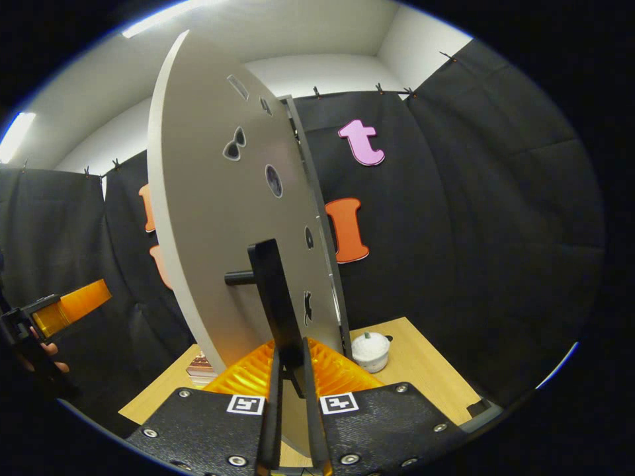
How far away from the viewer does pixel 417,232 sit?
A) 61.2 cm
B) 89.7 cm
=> B
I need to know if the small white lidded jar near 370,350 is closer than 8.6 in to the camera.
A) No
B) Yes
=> A
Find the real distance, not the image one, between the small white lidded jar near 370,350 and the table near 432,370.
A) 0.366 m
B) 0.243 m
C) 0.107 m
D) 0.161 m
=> B
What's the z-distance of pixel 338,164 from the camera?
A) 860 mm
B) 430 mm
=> A
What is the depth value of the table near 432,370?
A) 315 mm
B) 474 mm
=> B
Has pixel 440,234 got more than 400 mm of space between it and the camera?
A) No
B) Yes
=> B
